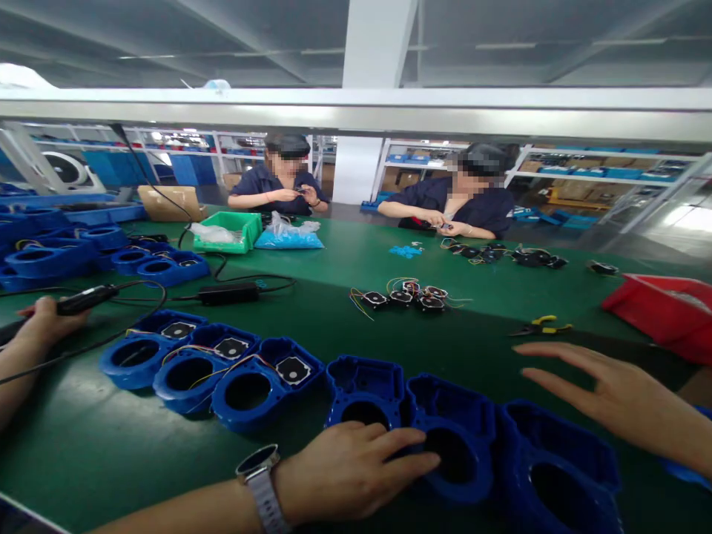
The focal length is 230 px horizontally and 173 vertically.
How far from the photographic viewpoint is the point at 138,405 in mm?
280

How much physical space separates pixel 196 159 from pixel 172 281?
623.1 cm

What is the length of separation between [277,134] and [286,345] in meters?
1.050

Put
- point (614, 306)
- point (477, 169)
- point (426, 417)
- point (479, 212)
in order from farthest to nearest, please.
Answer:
point (479, 212) > point (477, 169) > point (614, 306) > point (426, 417)

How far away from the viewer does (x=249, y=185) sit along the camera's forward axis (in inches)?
42.95

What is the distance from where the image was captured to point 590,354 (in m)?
0.234

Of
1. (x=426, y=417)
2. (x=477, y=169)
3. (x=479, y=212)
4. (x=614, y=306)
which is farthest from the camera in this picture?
(x=479, y=212)

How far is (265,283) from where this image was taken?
1.881 ft

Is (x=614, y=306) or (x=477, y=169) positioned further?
(x=477, y=169)

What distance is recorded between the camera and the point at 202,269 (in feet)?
1.867

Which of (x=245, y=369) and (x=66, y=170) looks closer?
(x=245, y=369)

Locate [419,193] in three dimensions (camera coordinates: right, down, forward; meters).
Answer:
(0.275, -0.441, 1.089)

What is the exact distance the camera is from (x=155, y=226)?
0.820 meters

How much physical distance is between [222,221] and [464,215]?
3.263ft

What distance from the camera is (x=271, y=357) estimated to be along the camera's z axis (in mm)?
330

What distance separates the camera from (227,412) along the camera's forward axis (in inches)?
9.77

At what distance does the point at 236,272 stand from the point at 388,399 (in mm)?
544

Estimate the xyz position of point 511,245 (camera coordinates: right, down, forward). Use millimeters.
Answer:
(593, -108, 975)

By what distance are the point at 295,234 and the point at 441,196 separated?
689mm

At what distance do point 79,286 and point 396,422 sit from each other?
77.4cm

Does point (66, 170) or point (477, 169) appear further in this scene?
point (66, 170)

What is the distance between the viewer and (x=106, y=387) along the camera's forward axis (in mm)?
290

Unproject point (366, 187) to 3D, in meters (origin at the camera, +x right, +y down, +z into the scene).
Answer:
(0.142, -1.751, 3.923)
